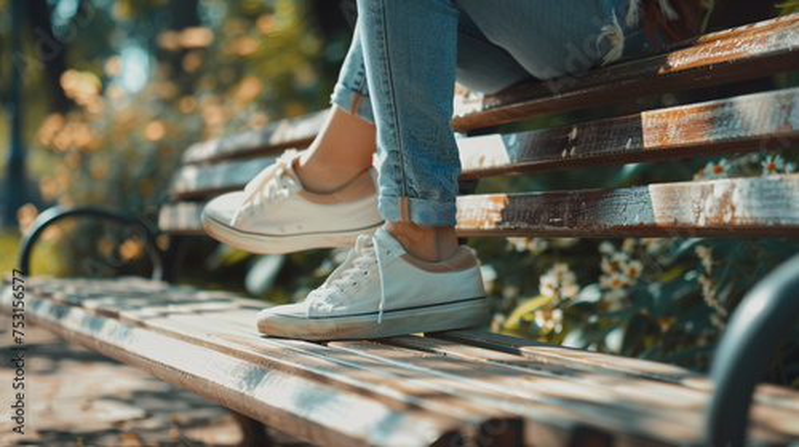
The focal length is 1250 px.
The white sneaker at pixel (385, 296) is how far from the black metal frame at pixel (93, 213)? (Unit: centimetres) 120 centimetres
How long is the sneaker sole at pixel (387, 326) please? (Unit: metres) 0.25 metres
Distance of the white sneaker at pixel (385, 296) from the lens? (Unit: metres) 1.38 metres
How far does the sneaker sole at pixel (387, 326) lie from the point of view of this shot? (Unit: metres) 1.39 metres
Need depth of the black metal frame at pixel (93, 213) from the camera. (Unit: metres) 2.43 metres
